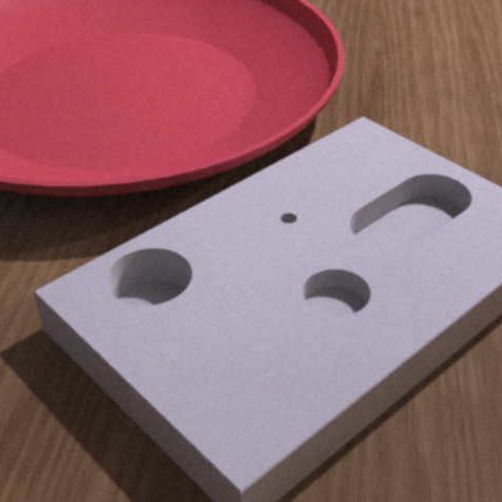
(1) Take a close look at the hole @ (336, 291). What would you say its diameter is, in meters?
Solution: about 0.025 m
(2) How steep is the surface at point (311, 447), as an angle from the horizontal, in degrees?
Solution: about 90°
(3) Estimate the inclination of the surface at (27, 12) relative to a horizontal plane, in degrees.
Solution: about 27°
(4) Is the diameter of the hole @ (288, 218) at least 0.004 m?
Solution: yes
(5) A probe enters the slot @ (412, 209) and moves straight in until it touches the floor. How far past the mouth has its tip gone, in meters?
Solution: about 0.012 m
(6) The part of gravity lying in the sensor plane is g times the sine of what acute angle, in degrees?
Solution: about 50°
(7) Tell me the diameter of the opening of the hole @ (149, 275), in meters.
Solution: about 0.032 m
